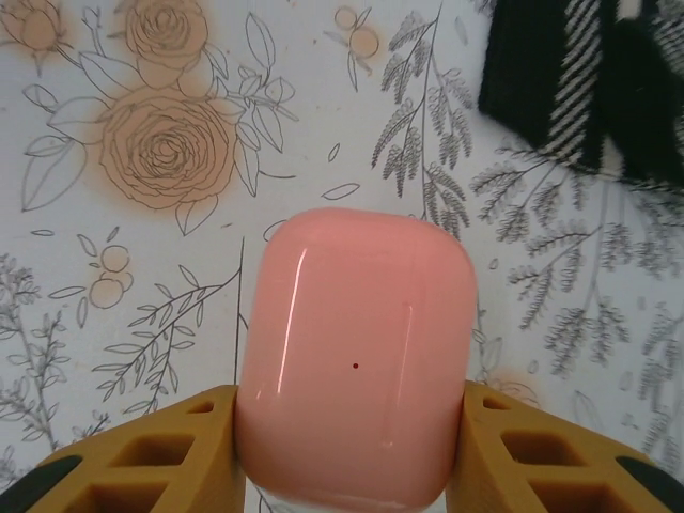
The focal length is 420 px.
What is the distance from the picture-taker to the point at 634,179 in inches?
6.16

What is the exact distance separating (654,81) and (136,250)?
0.193m

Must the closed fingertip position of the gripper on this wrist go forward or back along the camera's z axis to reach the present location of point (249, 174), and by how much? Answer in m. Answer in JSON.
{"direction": "forward", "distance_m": 0.044}

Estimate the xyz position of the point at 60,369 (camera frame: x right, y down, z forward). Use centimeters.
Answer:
(-8.2, 3.3, 12.0)

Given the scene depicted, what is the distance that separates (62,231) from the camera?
0.411ft

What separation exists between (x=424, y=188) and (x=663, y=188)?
94 mm

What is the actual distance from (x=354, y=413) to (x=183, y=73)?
4.78 inches

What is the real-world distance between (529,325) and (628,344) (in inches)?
1.59

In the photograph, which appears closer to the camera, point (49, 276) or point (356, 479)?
point (356, 479)

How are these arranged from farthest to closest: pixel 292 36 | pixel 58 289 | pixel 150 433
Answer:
1. pixel 292 36
2. pixel 58 289
3. pixel 150 433

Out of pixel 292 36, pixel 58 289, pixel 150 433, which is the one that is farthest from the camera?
pixel 292 36

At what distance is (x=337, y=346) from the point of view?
76 mm

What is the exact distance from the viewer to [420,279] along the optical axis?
7.8 centimetres

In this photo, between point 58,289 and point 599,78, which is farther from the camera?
point 599,78

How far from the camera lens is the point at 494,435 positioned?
0.230 feet

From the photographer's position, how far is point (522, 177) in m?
0.154

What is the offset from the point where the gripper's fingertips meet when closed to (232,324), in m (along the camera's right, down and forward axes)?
(-0.035, -0.013, 0.037)

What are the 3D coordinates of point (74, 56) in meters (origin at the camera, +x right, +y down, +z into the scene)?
(-0.086, -0.064, 0.133)

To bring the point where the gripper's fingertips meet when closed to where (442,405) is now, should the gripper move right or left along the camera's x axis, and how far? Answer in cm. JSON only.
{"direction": "right", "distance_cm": 1.8}

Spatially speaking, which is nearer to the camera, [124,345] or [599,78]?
[124,345]

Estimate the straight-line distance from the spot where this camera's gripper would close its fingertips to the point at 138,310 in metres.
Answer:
0.072

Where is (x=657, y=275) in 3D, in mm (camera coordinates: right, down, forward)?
(119, 7, 158)

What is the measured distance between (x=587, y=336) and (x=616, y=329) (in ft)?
0.040

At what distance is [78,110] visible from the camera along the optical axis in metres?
0.131

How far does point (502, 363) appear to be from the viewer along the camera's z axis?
14.3cm

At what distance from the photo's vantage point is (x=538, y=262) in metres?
0.150
